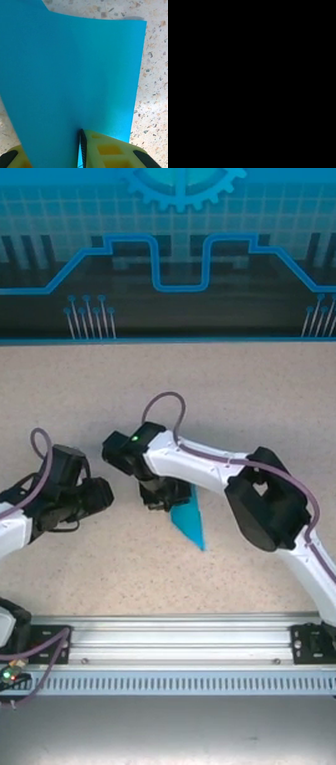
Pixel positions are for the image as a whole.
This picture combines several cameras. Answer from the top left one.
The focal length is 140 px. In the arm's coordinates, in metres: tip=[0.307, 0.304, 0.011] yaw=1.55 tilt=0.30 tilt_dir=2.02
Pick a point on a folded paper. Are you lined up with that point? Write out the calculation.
Folded paper: at (65, 70)
Where the gripper would land: (74, 136)
Gap right in the image ≈ -0.006 m
Gap up in the image ≈ 0.046 m
Image right, in the arm's axes = (cos(yaw), sin(yaw)) = (cos(1.55), sin(1.55)) = (0.021, 1.000)
Image up, in the arm's axes = (-sin(yaw), cos(yaw)) = (-1.000, 0.021)
Move = gap right × image right + gap up × image up = -0.006 × (0.021, 1.000) + 0.046 × (-1.000, 0.021) = (-0.046, -0.005) m
Goal = tip + move = (0.307, 0.304) + (-0.046, -0.005) = (0.261, 0.299) m
Distance to move = √((-0.046)² + (-0.005)²) = 0.046 m
Lined up (within 0.02 m)? 0.046 ≥ 0.02, so no
